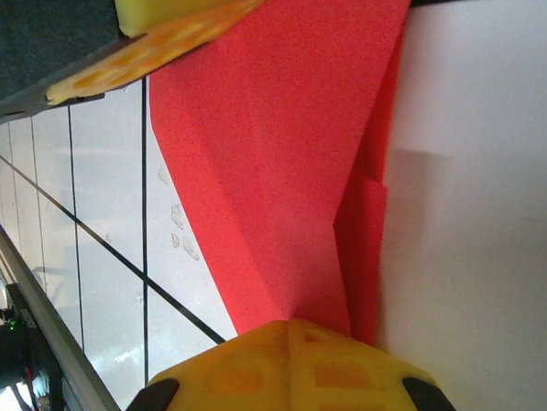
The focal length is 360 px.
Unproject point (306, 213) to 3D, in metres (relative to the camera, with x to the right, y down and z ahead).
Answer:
(0.008, 0.002, 0.085)

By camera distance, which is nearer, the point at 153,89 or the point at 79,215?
the point at 153,89

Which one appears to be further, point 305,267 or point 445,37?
point 305,267

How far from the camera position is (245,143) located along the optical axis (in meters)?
0.097

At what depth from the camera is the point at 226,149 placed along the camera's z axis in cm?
10.4

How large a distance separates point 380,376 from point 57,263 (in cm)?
29.0

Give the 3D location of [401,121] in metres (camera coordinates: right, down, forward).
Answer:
(0.025, -0.016, 0.069)

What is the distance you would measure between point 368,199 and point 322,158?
0.014 metres

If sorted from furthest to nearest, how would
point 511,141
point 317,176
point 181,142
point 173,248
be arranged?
point 173,248 > point 181,142 > point 317,176 > point 511,141

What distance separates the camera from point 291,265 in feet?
0.297

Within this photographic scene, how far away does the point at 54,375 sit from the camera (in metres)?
0.319

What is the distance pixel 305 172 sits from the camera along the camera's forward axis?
0.273 ft

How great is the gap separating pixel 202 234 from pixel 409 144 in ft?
0.242

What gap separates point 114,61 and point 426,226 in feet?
0.222

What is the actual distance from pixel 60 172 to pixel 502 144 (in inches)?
10.20

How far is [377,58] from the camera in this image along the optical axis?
67 mm

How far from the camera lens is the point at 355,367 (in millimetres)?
69

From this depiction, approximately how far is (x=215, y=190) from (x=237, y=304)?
0.035 m

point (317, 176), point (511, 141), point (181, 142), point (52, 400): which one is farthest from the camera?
point (52, 400)

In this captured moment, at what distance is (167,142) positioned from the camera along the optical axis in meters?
0.129

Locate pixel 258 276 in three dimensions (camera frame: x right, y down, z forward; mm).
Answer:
(-4, 20, 101)

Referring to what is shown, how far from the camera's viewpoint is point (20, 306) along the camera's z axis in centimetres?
40.2

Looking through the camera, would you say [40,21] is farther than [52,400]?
No
